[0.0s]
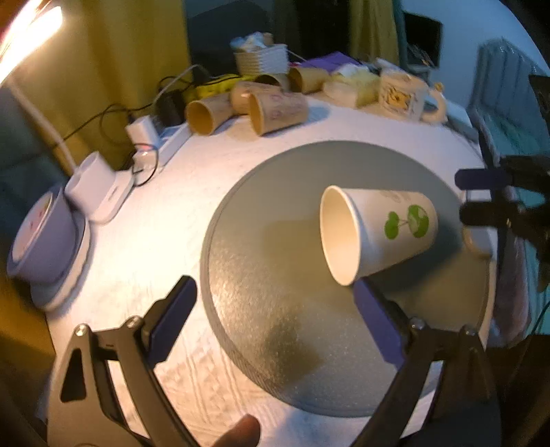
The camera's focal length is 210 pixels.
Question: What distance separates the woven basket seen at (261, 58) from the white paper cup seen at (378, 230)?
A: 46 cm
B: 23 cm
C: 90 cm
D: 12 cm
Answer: A: 46 cm

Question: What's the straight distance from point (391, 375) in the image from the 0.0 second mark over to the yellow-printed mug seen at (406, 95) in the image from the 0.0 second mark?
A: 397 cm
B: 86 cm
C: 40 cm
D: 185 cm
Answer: C: 40 cm

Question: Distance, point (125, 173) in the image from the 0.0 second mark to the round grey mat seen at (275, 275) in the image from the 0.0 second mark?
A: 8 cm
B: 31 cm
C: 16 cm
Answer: B: 31 cm

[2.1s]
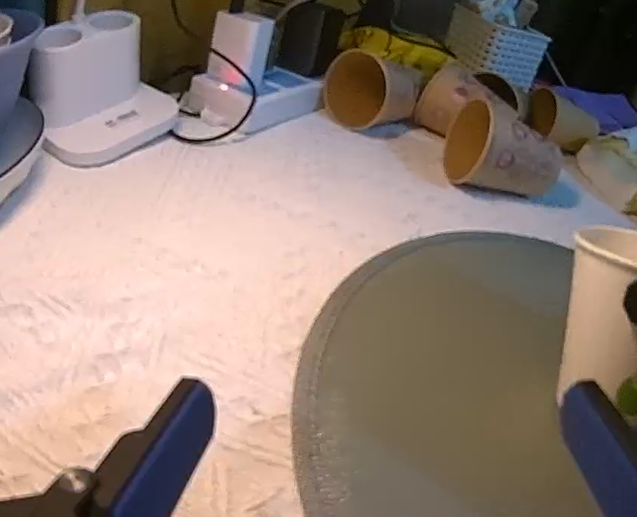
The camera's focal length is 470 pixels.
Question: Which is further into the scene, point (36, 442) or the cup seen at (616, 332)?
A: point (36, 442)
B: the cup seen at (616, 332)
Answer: B: the cup seen at (616, 332)

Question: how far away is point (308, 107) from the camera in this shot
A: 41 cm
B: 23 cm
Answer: A: 41 cm

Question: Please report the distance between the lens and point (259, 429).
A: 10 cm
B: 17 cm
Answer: B: 17 cm

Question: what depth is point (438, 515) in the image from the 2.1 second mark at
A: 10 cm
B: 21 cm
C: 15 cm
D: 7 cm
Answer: C: 15 cm

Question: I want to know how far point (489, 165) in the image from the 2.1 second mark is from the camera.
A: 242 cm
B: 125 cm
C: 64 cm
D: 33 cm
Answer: D: 33 cm

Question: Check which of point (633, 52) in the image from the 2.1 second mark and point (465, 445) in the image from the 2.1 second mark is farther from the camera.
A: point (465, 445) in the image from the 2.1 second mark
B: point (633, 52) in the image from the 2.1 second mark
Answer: B: point (633, 52) in the image from the 2.1 second mark

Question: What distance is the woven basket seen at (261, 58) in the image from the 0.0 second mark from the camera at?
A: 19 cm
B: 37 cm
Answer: B: 37 cm

